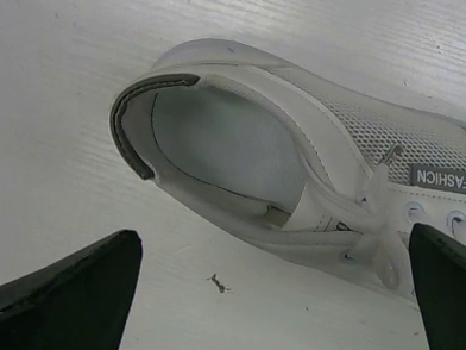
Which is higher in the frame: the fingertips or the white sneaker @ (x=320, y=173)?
the white sneaker @ (x=320, y=173)
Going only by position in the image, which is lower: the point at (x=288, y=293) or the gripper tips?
the point at (x=288, y=293)
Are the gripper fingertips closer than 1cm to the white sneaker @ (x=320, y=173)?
no
